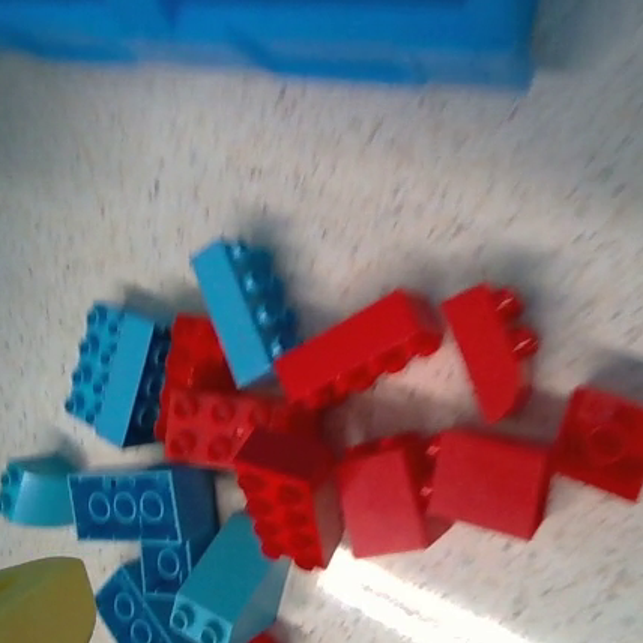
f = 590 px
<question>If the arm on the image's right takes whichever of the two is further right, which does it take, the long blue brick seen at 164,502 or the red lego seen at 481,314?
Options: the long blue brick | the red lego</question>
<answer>the red lego</answer>
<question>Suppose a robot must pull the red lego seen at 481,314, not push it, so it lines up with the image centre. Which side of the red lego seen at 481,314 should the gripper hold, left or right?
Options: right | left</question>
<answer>left</answer>
